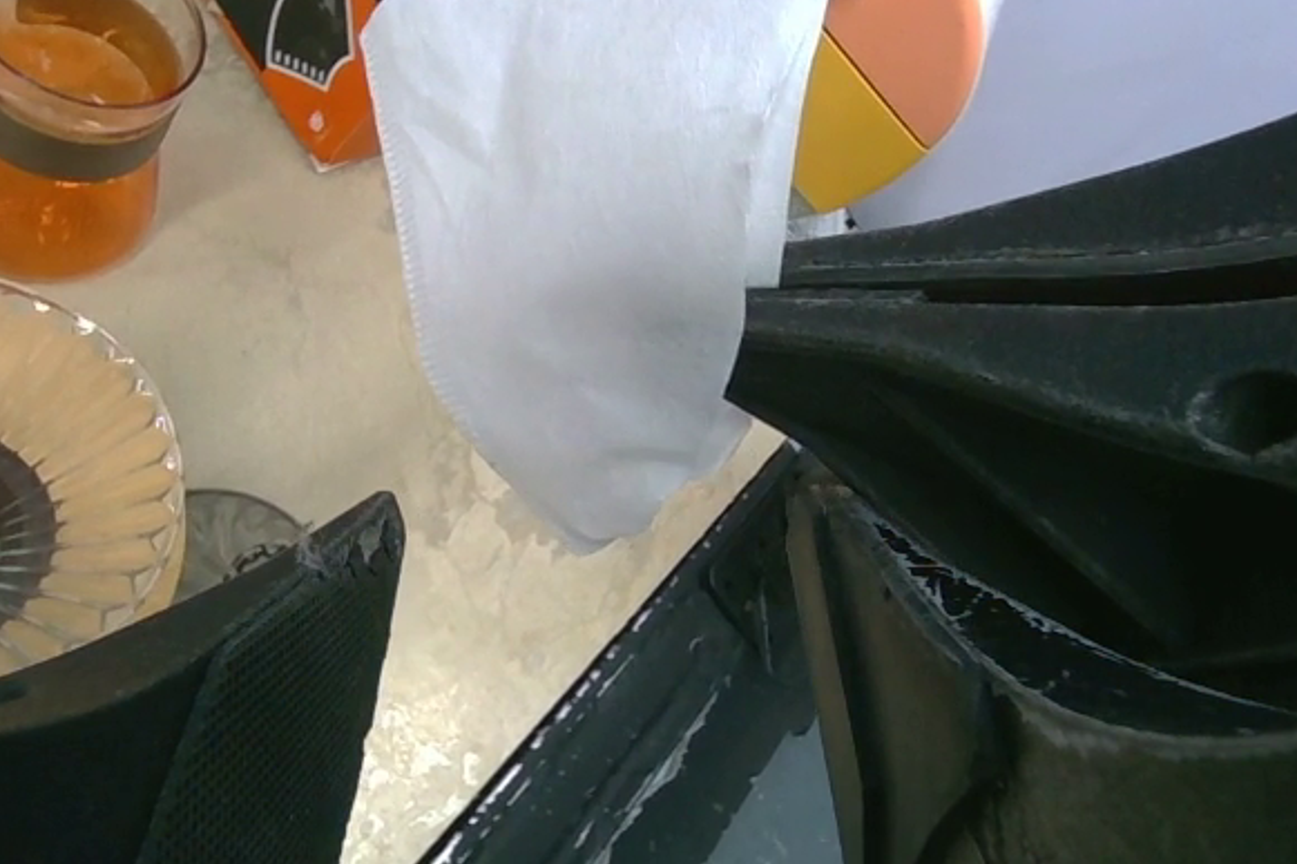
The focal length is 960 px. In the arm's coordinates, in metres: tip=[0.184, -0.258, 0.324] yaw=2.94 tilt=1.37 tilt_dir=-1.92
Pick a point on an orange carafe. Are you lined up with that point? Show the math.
Orange carafe: pixel (36, 135)
Where the gripper would land, going straight down: (616, 508)
Offset right in the image ≈ -0.098 m
Offset up in the image ≈ 0.164 m
Image right, in the arm's axes = (cos(yaw), sin(yaw)) = (cos(2.94), sin(2.94)) = (-0.980, 0.200)
Image up, in the arm's axes = (-sin(yaw), cos(yaw)) = (-0.200, -0.980)
Move = offset right × image right + offset up × image up = -0.098 × (-0.980, 0.200) + 0.164 × (-0.200, -0.980) = (0.063, -0.180) m
New position = tip + move = (0.184, -0.258) + (0.063, -0.180) = (0.247, -0.438) m
Length of the move = √(0.063² + (-0.180)²) = 0.191 m
Lined up (within 0.02 m)? 0.191 ≥ 0.02, so no
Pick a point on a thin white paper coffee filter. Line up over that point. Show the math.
Thin white paper coffee filter: pixel (590, 45)
Where the gripper would land, going straight down: (616, 508)
Offset right in the image ≈ -0.030 m
Offset up in the image ≈ 0.051 m
Image right, in the arm's axes = (cos(yaw), sin(yaw)) = (cos(2.94), sin(2.94)) = (-0.980, 0.200)
Image up, in the arm's axes = (-sin(yaw), cos(yaw)) = (-0.200, -0.980)
Move = offset right × image right + offset up × image up = -0.030 × (-0.980, 0.200) + 0.051 × (-0.200, -0.980) = (0.019, -0.056) m
New position = tip + move = (0.184, -0.258) + (0.019, -0.056) = (0.203, -0.314) m
Length of the move = √(0.019² + (-0.056)²) = 0.059 m
Lined up before the move (within 0.02 m)? 0.059 ≥ 0.02, so no
